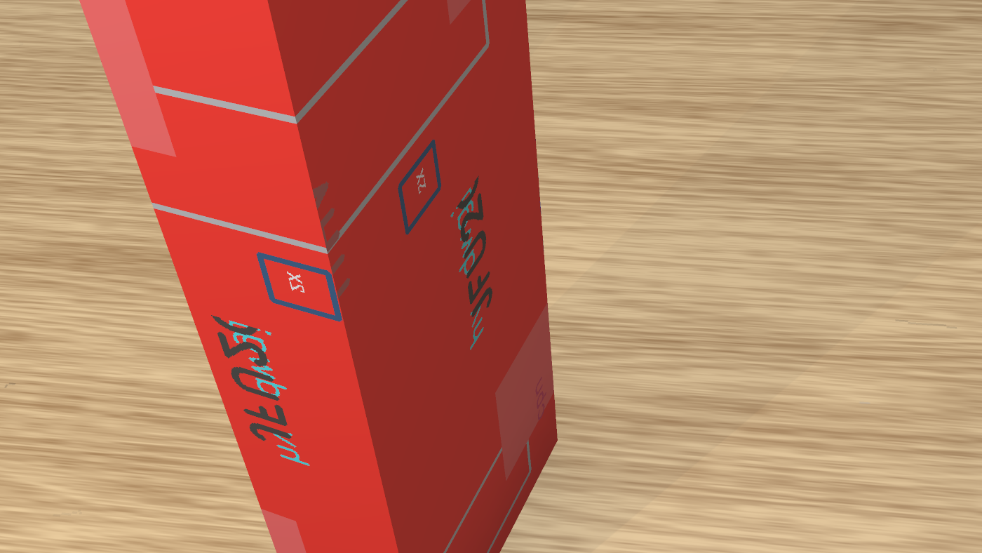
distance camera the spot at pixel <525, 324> 30.8 cm
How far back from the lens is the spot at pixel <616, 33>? 51.4 cm
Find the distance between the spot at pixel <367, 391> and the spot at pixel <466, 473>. 6.9 cm
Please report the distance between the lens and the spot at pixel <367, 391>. 23.3 cm
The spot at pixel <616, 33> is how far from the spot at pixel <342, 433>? 31.3 cm
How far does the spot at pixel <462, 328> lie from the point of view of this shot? 27.0 cm
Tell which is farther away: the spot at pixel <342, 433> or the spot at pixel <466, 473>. The spot at pixel <466, 473>
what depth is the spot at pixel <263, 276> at 21.8 cm
